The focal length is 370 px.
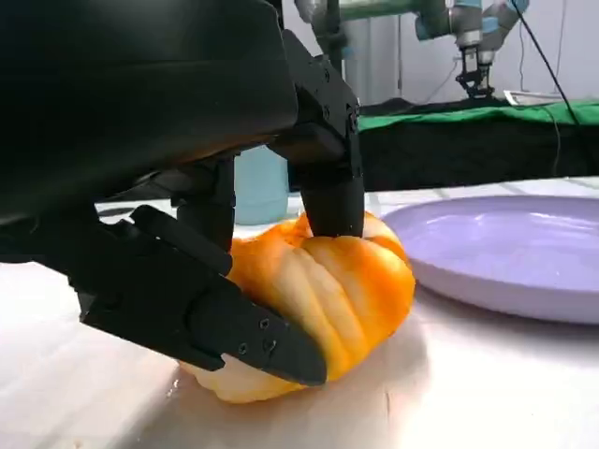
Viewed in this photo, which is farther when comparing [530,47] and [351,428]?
[530,47]

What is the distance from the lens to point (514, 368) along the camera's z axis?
147mm

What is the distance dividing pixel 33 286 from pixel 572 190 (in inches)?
22.16

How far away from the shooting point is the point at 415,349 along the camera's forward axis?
0.165 meters

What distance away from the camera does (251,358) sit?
9.8cm

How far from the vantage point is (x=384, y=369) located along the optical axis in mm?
154

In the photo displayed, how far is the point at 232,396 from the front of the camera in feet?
0.423

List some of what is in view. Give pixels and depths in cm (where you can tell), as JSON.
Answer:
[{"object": "roll", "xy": [345, 282]}, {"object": "plate", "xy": [504, 253], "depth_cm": 25.8}]

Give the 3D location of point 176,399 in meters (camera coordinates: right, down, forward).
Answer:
(-0.051, 0.070, 0.146)

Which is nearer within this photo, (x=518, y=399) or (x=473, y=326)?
(x=518, y=399)

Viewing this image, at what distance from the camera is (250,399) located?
0.427ft

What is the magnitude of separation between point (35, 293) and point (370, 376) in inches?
9.94

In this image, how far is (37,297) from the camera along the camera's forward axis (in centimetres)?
25.8

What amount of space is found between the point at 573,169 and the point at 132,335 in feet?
2.855

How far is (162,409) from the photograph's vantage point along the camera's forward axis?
141mm

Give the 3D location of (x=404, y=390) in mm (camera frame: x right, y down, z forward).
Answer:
(38, 64, 141)

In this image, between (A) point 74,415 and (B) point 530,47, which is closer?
(A) point 74,415

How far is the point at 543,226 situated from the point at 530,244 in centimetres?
3.5
